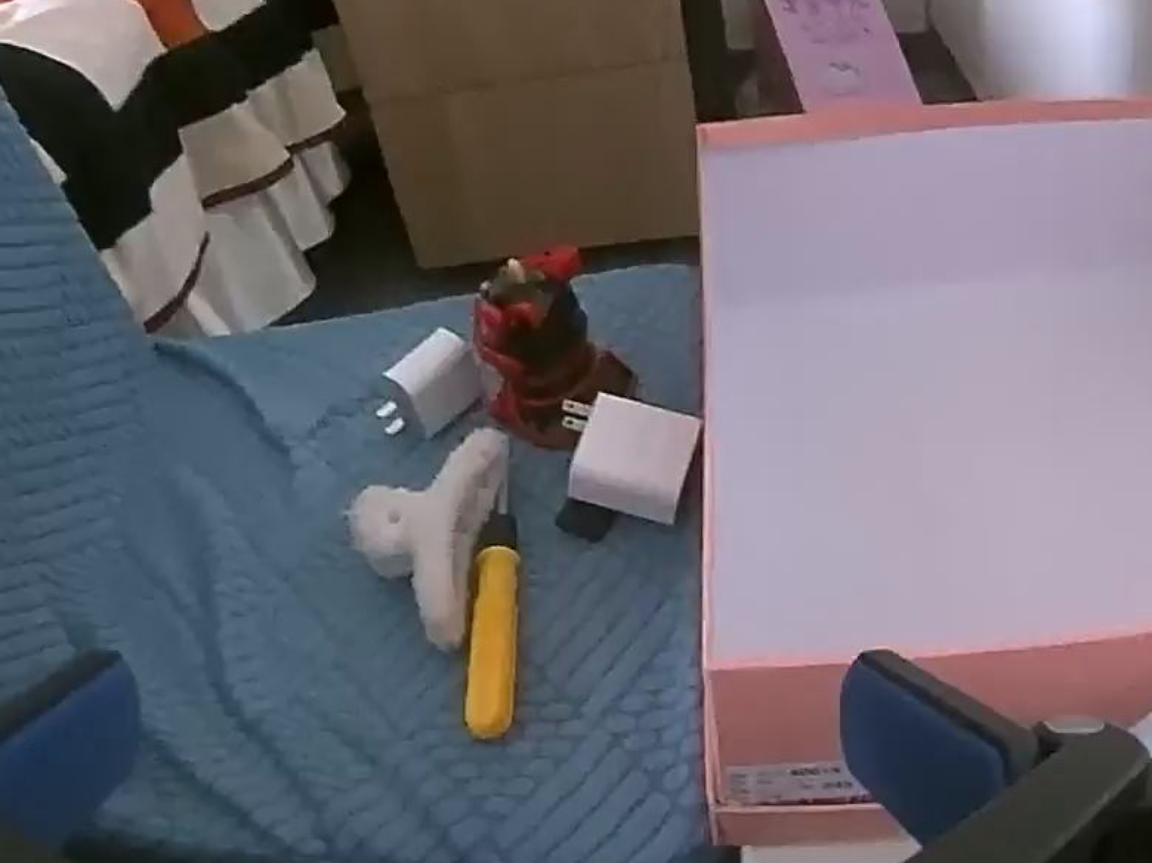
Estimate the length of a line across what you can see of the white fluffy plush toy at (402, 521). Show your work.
Physical size ≈ 6.1 cm
Edge pixels: (350, 508), (475, 541)
Size in the image = sqrt((475 - 350)^2 + (541 - 508)^2) = 129 px
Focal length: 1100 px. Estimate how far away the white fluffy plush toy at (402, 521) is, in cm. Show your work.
Depth = focal length * physical size / size in the image = 1100 * 6.1 / 129 = 52.0 cm
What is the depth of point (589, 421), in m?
0.514
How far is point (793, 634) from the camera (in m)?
0.448
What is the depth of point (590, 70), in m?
1.154
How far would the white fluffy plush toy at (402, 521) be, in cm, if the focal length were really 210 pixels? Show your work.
Depth = focal length * physical size / size in the image = 210 * 6.1 / 129 = 9.9 cm
